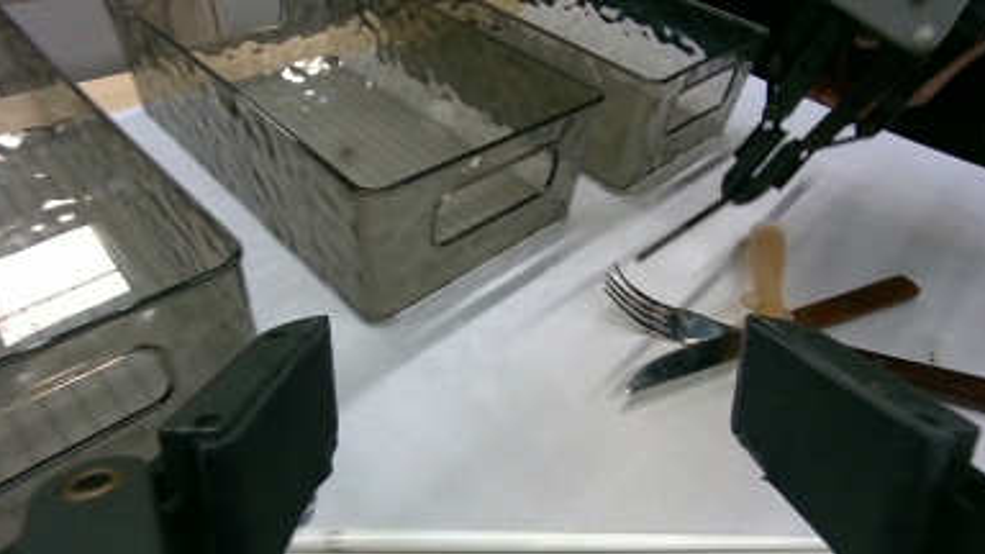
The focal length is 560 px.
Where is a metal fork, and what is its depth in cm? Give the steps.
Location: (675, 324)
Endpoints: (605, 284), (706, 338)
Size in the image = √((706 − 605)² + (338 − 284)²) = 115 px
Actual size ≈ 5.9 cm
Distance from the camera = focal length × actual size ÷ size in the image = 560 × 5.9 ÷ 115 = 28.7 cm
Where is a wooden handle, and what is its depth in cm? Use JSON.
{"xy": [770, 298], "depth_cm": 28.4}
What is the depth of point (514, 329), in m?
0.272
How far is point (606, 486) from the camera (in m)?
0.220
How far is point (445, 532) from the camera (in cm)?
20.0
